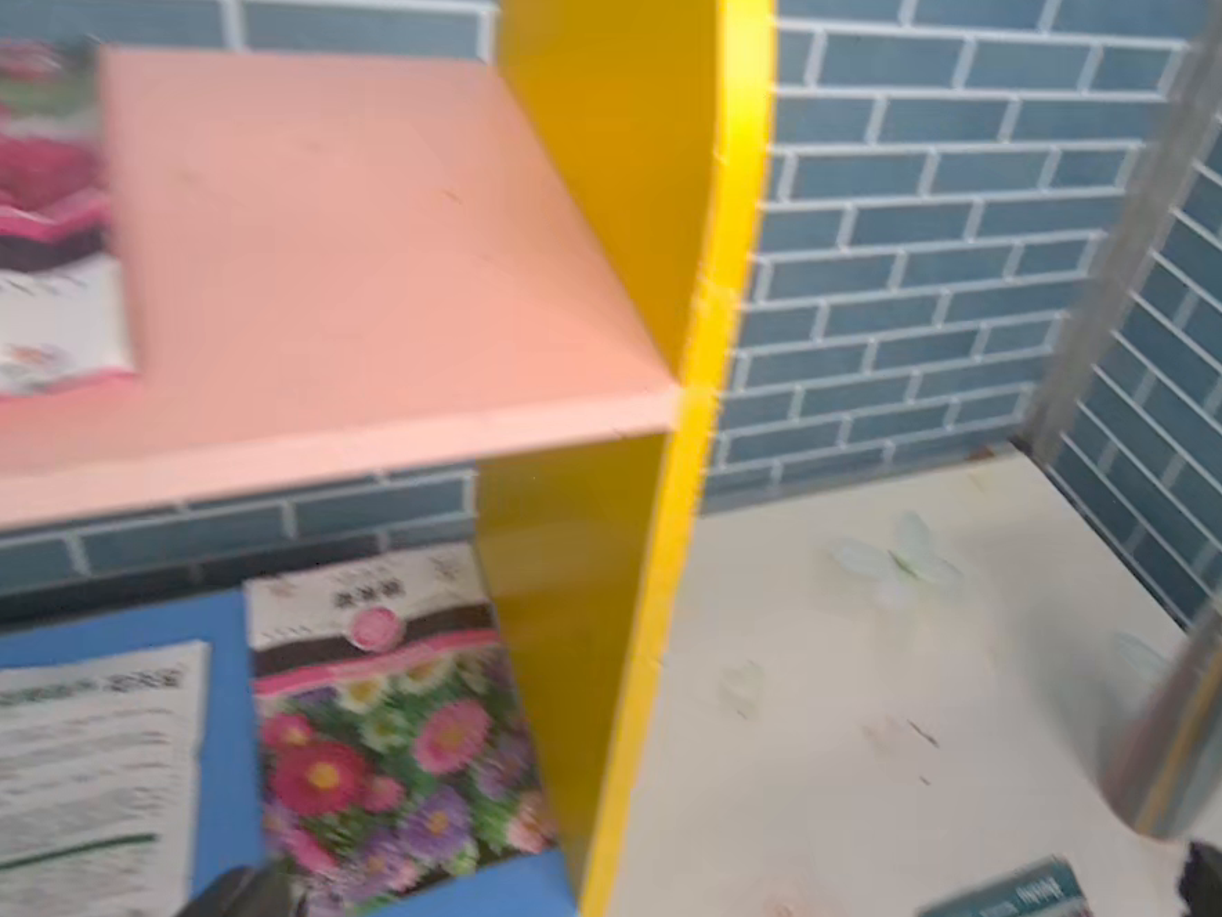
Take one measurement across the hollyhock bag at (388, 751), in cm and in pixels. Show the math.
Real size ≈ 16.1 cm
Edges: (338, 564), (425, 889)
Size in the image = sqrt((425 - 338)^2 + (889 - 564)^2) = 336 px
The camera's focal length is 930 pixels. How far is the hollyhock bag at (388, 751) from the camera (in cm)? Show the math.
Depth = focal length * real size / size in the image = 930 * 16.1 / 336 = 44.6 cm
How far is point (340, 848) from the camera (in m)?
0.385
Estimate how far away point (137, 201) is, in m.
0.247
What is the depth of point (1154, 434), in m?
0.849
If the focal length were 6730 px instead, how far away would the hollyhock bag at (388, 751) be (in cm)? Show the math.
Depth = focal length * real size / size in the image = 6730 * 16.1 / 336 = 322.5 cm
